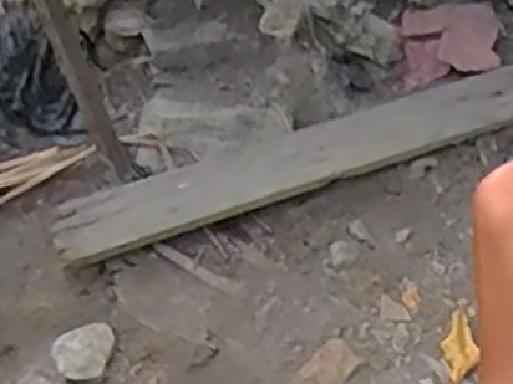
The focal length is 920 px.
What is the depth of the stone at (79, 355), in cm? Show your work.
Edges: (50, 351), (113, 350)
Physical size ≈ 6.7 cm
Size in pixels = √((113 - 50)² + (351 - 350)²) = 63 px
Depth = focal length × physical size / size in pixels = 920 × 6.7 / 63 = 97.8 cm
